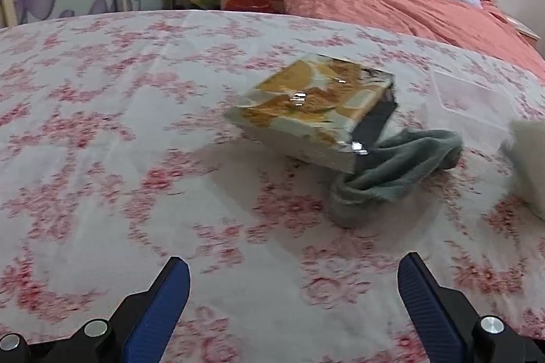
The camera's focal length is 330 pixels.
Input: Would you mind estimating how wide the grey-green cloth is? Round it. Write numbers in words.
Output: three centimetres
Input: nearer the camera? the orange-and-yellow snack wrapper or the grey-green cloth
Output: the grey-green cloth
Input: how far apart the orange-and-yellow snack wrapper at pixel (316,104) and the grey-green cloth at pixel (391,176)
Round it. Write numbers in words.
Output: seven centimetres
